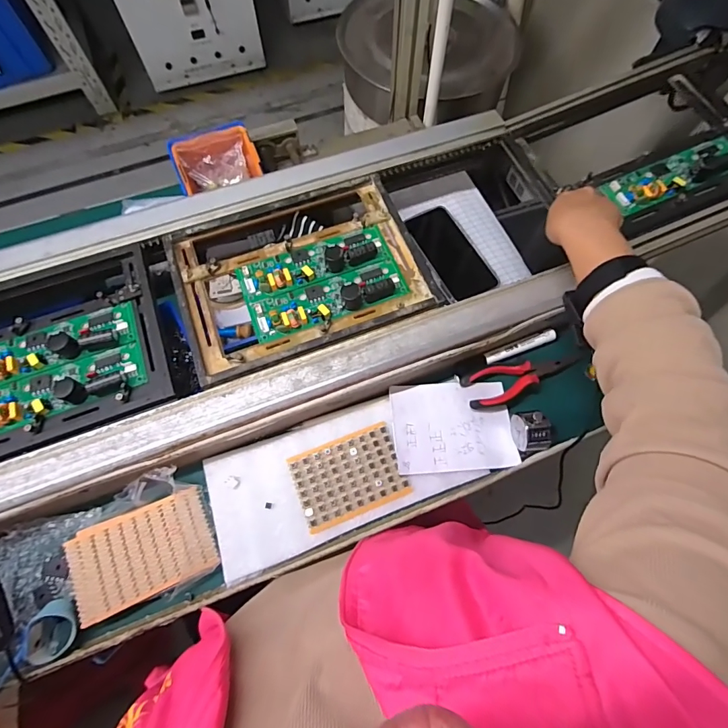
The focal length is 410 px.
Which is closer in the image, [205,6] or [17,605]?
[17,605]

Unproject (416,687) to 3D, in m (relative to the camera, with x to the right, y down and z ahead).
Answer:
(0.026, 0.160, 0.202)

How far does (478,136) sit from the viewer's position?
605mm

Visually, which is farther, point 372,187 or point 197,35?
point 197,35

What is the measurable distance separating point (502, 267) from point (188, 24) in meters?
1.852

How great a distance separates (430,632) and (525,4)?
1489 millimetres

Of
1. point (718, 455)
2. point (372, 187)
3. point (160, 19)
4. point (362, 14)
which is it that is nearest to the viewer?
point (718, 455)

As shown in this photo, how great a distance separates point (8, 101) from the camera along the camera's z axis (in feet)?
5.352

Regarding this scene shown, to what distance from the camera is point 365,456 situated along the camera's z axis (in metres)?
0.477

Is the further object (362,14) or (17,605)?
(362,14)

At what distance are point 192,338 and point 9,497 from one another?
0.234 m

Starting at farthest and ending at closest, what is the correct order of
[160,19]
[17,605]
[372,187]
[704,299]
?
[160,19] > [704,299] > [372,187] > [17,605]

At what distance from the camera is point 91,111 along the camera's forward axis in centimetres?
177.8

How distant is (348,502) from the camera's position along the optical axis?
0.460 meters

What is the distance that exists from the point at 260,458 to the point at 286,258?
25.4 cm

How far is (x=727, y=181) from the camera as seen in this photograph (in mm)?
553

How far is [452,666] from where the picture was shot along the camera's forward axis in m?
0.201

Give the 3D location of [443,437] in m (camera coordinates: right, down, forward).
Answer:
(0.095, 0.088, 0.484)

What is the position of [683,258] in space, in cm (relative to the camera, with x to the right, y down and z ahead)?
(70.2, -23.2, 89.3)

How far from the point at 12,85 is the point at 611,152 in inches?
83.73

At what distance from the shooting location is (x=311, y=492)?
1.514ft

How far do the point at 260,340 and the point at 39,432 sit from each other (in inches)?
10.03

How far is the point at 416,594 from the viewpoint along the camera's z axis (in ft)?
0.896
